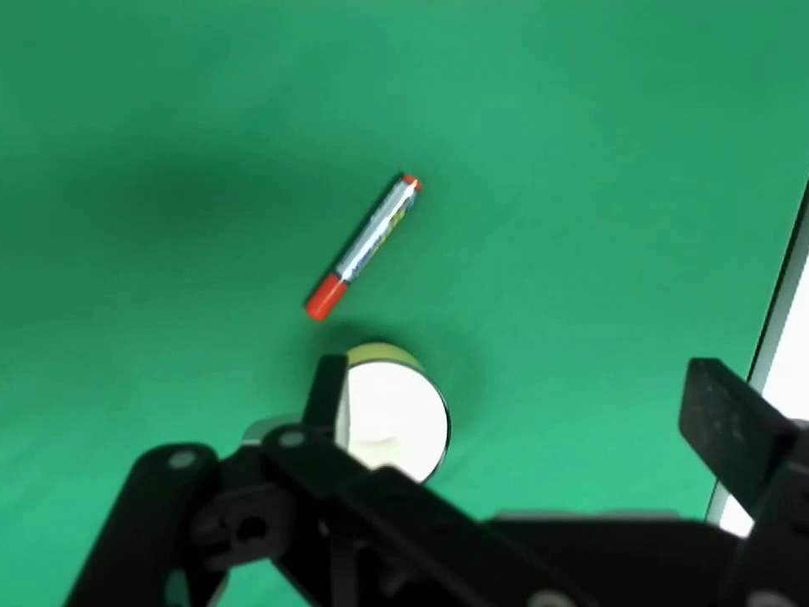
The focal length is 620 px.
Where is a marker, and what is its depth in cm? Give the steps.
Position in the image: (364, 245)
Edge pixels: (311, 316), (415, 178)
Span in the image = sqrt((415 - 311)**2 + (316 - 178)**2) = 173 px
True span ~ 12.9 cm
Depth = focal length * true span / span in the image = 620 * 12.9 / 173 = 46.2 cm
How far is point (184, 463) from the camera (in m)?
0.10
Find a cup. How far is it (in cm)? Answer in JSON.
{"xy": [396, 416], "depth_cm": 40.8}
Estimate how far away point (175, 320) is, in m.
0.47
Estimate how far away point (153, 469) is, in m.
0.10
